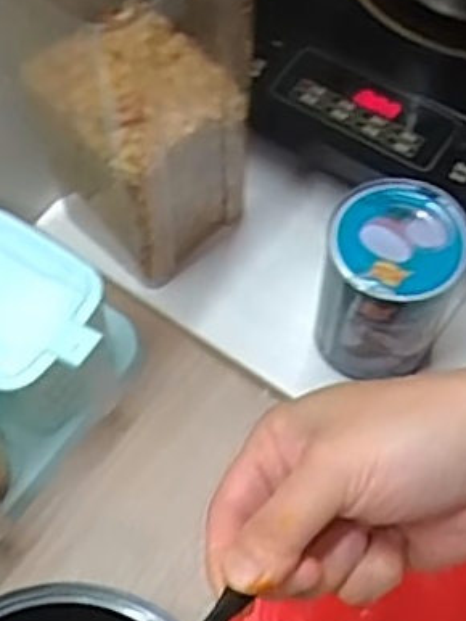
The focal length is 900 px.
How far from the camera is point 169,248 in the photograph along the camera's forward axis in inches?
22.00

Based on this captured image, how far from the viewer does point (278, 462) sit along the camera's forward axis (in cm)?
33.6

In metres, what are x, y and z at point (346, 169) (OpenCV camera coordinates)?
(0.072, -0.089, 0.571)

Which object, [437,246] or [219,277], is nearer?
[437,246]

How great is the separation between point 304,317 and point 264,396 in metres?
0.06

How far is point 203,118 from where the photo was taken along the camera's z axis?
1.624 ft

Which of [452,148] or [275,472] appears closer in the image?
[275,472]

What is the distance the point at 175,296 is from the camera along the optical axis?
58.7 centimetres

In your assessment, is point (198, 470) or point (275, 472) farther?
point (198, 470)

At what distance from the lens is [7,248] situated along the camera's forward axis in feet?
1.63

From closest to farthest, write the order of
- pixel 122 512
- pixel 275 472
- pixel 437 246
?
pixel 275 472
pixel 437 246
pixel 122 512

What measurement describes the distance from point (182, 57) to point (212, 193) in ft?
0.29

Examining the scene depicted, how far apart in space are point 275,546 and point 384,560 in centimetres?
5.4

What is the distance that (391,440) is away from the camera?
0.30 metres

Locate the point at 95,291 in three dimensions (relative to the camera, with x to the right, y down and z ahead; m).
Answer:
(-0.075, -0.010, 0.488)

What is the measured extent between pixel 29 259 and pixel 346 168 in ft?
0.68

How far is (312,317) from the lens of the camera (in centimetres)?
57.4

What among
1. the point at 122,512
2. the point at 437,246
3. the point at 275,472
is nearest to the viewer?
the point at 275,472

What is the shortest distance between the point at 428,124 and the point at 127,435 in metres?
0.28

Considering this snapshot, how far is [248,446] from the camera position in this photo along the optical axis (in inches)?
13.53

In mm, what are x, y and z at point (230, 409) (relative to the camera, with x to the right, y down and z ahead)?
(-2, 62, 567)

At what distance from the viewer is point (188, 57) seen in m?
0.52

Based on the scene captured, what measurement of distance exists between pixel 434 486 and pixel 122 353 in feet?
0.97
